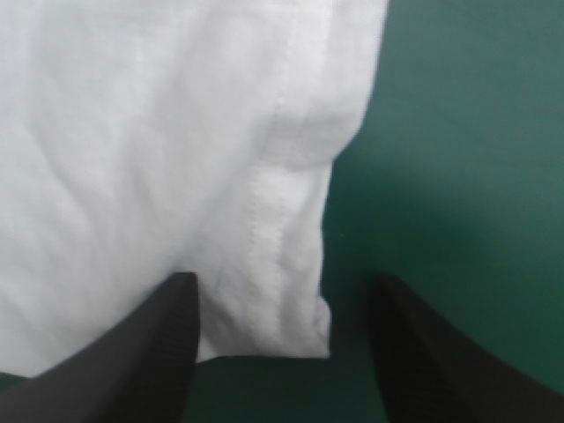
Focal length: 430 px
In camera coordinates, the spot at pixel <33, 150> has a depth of 11 centimeters.
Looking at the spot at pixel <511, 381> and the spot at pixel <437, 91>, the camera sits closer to the spot at pixel <511, 381>.
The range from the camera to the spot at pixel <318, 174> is 11 centimeters.
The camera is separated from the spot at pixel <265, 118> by 11 centimeters.
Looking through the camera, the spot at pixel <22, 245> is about 12 centimeters away.
